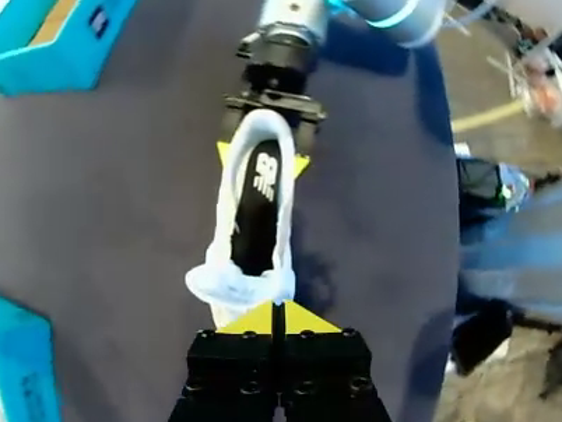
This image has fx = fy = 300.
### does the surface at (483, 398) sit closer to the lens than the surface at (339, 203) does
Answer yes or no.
No

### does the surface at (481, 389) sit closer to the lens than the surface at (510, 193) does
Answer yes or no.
No

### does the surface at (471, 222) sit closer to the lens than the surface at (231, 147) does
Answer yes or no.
No

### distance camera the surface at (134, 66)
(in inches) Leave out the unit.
17.0

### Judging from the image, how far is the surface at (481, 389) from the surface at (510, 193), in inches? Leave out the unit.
41.9

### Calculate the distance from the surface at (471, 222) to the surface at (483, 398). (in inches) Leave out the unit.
44.9

